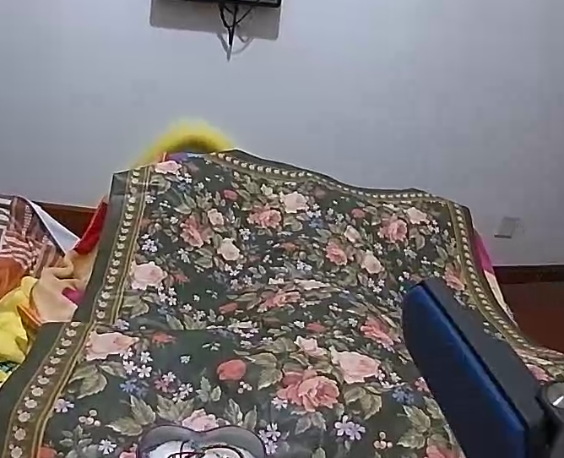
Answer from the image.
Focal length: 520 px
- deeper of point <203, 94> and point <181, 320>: point <203, 94>
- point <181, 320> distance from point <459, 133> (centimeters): 143
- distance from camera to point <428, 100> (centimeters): 175
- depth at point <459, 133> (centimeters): 181
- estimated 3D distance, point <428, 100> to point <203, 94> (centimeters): 79
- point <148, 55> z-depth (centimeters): 157
